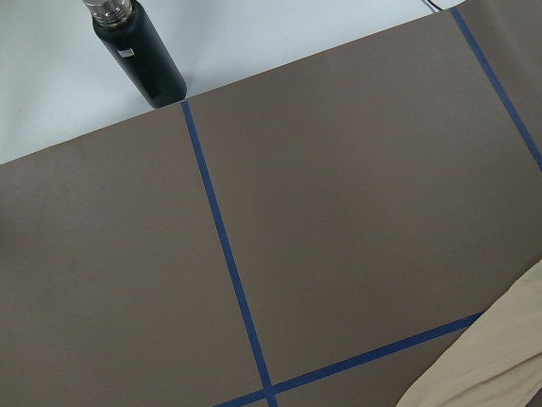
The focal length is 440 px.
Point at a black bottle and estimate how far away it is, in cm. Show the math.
Location: (136, 50)
Edges: (111, 54), (155, 30)
Apparent size = √((155 − 111)² + (54 − 30)²) = 50 px
Physical size ≈ 6.8 cm
Distance = focal length × physical size ÷ apparent size = 440 × 6.8 ÷ 50 = 59.8 cm
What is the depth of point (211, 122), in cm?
59.8
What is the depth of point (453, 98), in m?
0.575
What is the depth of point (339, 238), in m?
0.536
